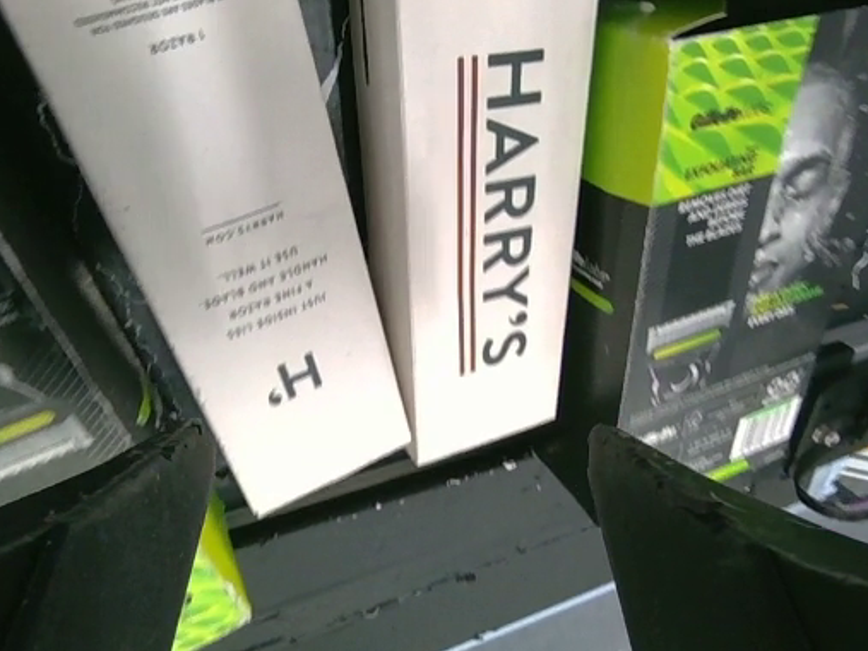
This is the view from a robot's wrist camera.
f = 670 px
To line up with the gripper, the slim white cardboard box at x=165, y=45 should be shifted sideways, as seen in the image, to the right.
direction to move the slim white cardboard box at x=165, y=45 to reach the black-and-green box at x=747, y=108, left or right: right
